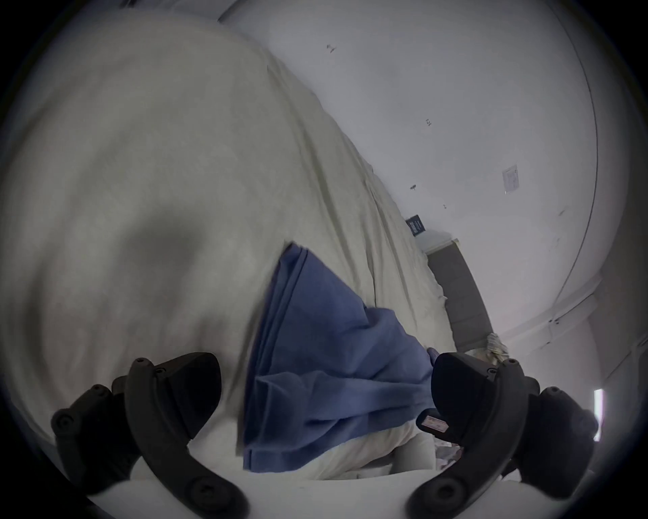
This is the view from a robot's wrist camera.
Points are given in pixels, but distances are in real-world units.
Prompt: Please compute the straight-line distance between the spot at pixel (291, 117) and the spot at pixel (294, 144).
Response: Approx. 9.3 cm

Prompt: Please compute the straight-line distance between the spot at pixel (184, 234) and the spot at pixel (420, 214).
Response: Approx. 144.3 cm

Prompt: Please compute the straight-line distance between the spot at pixel (479, 187) and the spot at pixel (453, 378).
Response: Approx. 153.8 cm

Prompt: what depth is the spot at pixel (184, 234) at
Response: Approx. 9.0 cm

Prompt: From the camera's point of view, is the spot at pixel (420, 214) or the spot at pixel (451, 121) farther away?
Response: The spot at pixel (420, 214)

